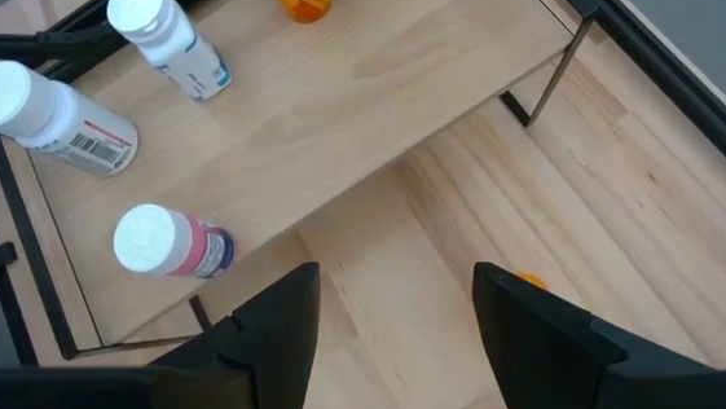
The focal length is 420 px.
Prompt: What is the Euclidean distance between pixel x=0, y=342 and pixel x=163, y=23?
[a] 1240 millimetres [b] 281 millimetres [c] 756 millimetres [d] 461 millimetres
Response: [d] 461 millimetres

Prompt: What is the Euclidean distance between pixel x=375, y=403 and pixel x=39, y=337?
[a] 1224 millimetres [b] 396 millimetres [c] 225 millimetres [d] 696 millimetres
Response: [b] 396 millimetres

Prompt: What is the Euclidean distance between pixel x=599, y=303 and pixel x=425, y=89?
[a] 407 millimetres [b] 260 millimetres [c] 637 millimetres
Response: [b] 260 millimetres

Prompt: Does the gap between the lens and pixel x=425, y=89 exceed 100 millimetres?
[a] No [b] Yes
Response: [b] Yes

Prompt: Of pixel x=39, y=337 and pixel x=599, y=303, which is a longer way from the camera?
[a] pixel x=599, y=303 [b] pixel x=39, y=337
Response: [b] pixel x=39, y=337

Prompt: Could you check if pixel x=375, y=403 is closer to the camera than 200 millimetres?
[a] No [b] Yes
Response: [a] No

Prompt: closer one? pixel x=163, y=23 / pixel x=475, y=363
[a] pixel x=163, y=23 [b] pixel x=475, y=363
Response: [a] pixel x=163, y=23

